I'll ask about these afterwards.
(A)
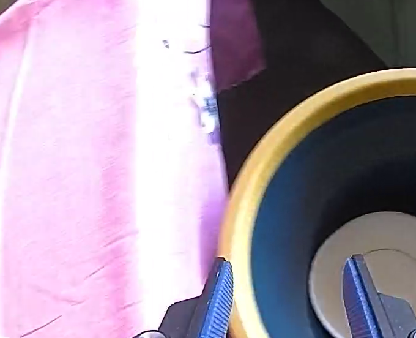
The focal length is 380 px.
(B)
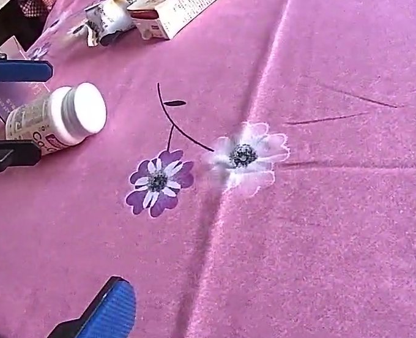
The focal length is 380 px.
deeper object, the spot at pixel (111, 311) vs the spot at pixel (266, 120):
the spot at pixel (266, 120)
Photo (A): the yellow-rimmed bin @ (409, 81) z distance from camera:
0.21 m
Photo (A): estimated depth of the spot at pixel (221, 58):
0.56 m
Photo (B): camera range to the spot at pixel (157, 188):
0.23 m
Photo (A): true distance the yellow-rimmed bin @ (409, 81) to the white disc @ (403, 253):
0.17 m
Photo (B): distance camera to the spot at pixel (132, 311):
0.11 m
